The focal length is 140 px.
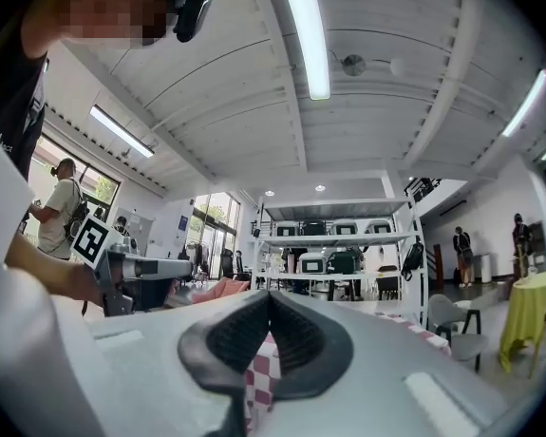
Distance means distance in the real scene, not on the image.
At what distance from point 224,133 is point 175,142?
87.5 centimetres

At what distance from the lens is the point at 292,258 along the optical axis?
2.017m

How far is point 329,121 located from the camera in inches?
66.38

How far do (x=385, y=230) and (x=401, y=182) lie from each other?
1.053 meters

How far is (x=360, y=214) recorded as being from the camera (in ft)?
6.374

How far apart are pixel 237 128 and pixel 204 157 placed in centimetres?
94.2

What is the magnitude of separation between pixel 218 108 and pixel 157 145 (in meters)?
1.477

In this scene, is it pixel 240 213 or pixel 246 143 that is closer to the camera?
pixel 246 143

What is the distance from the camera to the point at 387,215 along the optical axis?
74.80 inches

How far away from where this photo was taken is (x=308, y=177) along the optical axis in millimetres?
2498

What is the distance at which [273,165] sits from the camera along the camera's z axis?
263.0cm

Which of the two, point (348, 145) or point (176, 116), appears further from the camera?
point (348, 145)

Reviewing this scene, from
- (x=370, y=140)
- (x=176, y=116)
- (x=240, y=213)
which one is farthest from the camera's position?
(x=240, y=213)

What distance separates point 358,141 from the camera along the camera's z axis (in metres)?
1.923

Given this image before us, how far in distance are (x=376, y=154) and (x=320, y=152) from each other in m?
1.023

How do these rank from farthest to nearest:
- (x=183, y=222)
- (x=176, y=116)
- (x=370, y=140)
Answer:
1. (x=183, y=222)
2. (x=370, y=140)
3. (x=176, y=116)

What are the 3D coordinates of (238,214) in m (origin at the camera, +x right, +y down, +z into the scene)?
(-1.671, -0.210, 6.903)

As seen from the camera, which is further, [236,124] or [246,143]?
[246,143]

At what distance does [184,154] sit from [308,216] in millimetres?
2343

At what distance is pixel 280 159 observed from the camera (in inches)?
96.90

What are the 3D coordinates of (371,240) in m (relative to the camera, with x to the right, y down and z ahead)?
(1.253, 0.280, 1.612)

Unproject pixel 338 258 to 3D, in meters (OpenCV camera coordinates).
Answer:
(0.735, 0.451, 1.503)

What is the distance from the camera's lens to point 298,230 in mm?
1865
